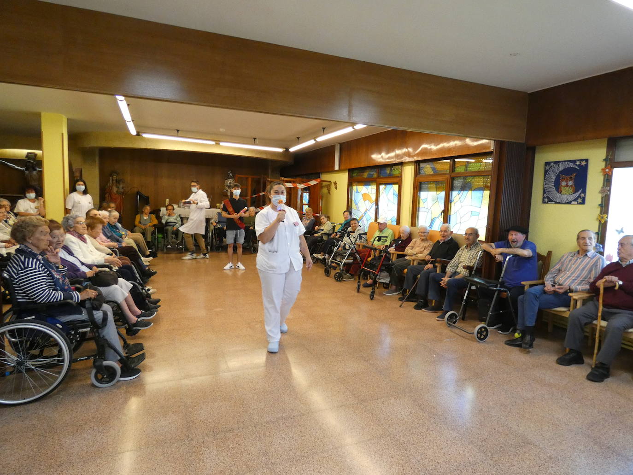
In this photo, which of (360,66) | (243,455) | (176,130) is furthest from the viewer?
(176,130)

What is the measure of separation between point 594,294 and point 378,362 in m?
2.20

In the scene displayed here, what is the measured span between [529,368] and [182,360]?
3.05 metres

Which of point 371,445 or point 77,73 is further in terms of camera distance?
point 77,73

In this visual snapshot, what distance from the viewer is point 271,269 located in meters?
3.41

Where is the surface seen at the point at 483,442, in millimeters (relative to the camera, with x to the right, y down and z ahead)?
(1012, 1244, 2326)

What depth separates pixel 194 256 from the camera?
8.55 m

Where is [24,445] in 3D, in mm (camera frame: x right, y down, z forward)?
(-1646, 1175, 2158)

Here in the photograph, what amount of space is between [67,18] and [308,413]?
3.49 meters

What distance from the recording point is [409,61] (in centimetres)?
402

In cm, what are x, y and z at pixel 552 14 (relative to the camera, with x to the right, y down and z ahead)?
(182, -173, 296)

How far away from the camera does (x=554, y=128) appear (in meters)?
4.61

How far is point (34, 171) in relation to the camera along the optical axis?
9.37m

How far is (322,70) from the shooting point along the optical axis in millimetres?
3852

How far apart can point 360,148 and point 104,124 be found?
5836 mm

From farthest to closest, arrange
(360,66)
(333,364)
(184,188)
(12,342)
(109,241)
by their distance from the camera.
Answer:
(184,188) > (109,241) > (360,66) > (333,364) > (12,342)

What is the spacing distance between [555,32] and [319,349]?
3.48 meters

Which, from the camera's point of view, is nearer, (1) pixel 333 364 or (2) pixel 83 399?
(2) pixel 83 399

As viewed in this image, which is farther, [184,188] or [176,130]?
[184,188]

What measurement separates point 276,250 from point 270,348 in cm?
90

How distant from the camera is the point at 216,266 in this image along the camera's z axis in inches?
300

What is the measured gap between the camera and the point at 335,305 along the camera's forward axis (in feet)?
16.9

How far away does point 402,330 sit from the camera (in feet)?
14.0
